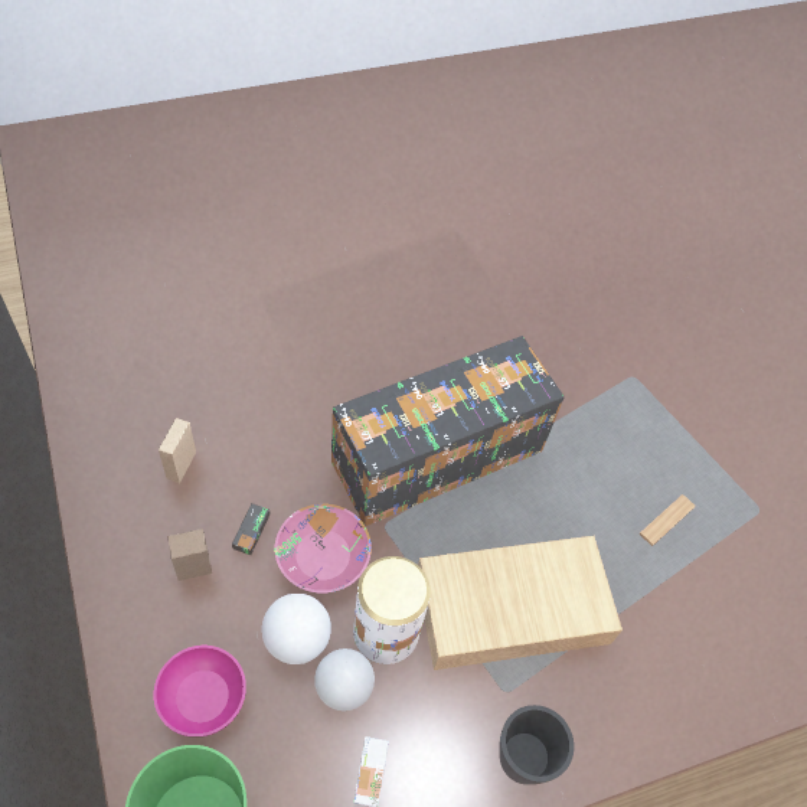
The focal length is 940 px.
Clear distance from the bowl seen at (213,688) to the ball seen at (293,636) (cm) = 3
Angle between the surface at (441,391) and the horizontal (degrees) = 0
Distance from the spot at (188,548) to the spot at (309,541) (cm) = 13
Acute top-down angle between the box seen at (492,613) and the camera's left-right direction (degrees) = 10
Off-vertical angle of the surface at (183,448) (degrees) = 1
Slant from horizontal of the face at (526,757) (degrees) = 0
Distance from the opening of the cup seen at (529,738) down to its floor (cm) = 6
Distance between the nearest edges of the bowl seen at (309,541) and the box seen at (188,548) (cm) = 7
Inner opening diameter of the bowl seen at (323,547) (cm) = 9
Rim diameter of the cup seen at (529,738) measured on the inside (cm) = 6
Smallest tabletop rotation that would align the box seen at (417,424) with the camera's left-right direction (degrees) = 27
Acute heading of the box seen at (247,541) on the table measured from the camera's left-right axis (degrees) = 71
